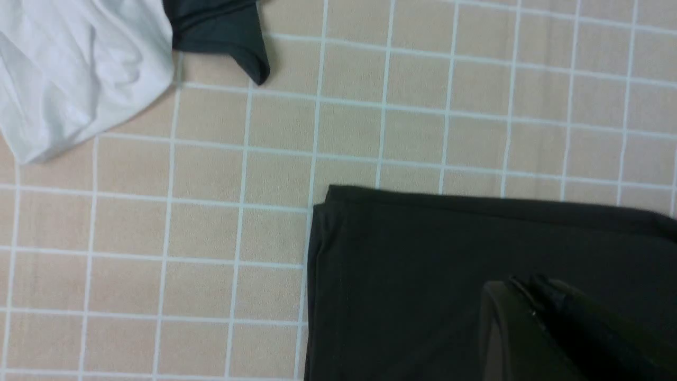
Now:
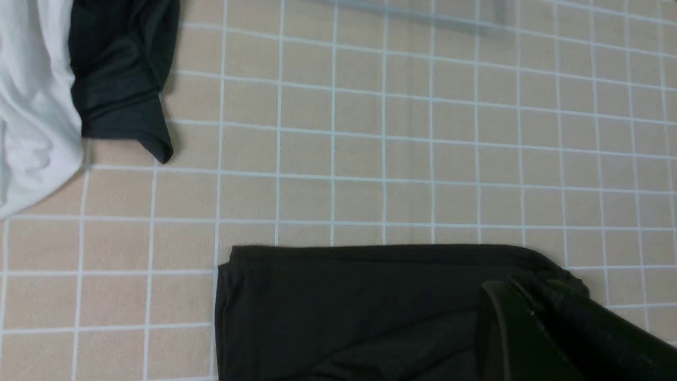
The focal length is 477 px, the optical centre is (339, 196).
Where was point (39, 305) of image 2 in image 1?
[128, 230]
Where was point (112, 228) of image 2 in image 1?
[203, 155]
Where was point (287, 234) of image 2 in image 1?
[390, 176]
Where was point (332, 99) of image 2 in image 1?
[455, 14]
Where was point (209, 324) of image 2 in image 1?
[301, 266]
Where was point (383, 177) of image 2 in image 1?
[509, 115]
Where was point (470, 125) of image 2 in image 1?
[624, 56]
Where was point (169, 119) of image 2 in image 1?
[266, 33]
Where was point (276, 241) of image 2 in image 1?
[377, 183]
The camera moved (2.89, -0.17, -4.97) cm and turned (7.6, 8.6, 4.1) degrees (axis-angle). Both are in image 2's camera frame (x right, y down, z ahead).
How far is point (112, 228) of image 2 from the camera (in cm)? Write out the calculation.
Same point in image 1: (203, 155)
Lens distortion: small
Without the rotation = (203, 155) rotated by (-7.6, -8.6, -4.1) degrees = (121, 231)
Shift in x = 121 - 112 = 9 px, too small to triangulate
Depth by eye ≈ 36.0 cm
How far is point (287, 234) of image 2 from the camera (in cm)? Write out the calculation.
Same point in image 1: (390, 176)
Lens distortion: small
Without the rotation = (390, 176) rotated by (-7.6, -8.6, -4.1) degrees = (319, 238)
Shift in x = 319 - 287 = 32 px
Pixels from centre = 319 - 339 = -20 px
Depth = (focal length * move right - pixels from centre * move ahead) / shift = (477 * 2.89 - (-20) * (-4.97)) / 32 = (1378.53 - 99.4) / 32 = 1279.13 / 32 = 40.0 cm
